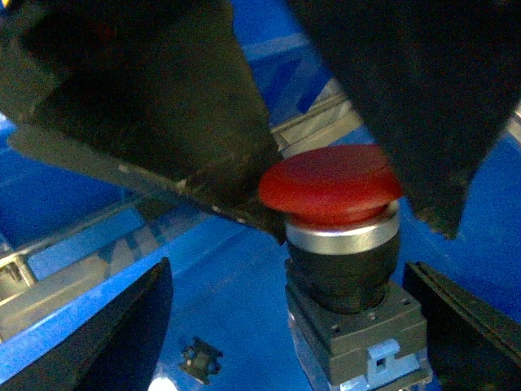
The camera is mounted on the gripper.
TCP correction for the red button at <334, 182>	0.7 centimeters to the right and 4.0 centimeters up
